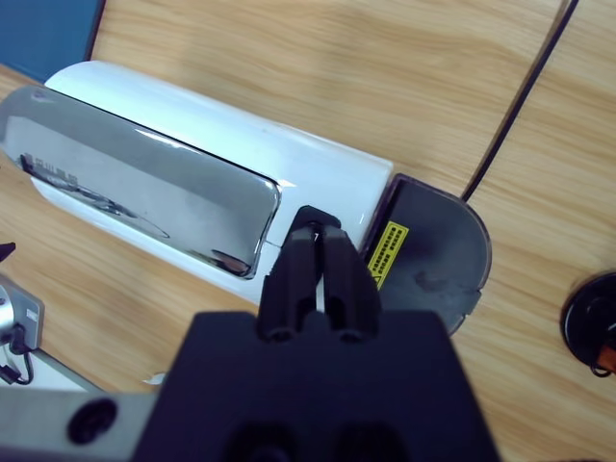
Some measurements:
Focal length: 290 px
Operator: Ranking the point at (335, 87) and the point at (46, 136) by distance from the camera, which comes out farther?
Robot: point at (335, 87)
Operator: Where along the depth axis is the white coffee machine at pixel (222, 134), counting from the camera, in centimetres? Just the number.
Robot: 13.6
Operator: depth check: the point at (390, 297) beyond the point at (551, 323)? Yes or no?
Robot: no
